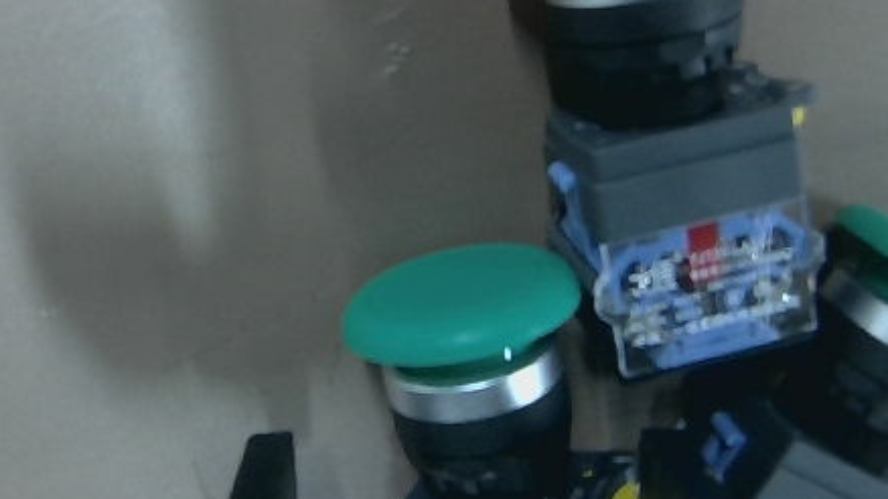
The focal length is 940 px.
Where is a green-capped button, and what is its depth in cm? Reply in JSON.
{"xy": [473, 303], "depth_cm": 14.5}
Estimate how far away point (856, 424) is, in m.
0.158
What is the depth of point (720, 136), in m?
0.141
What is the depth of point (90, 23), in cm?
15.6
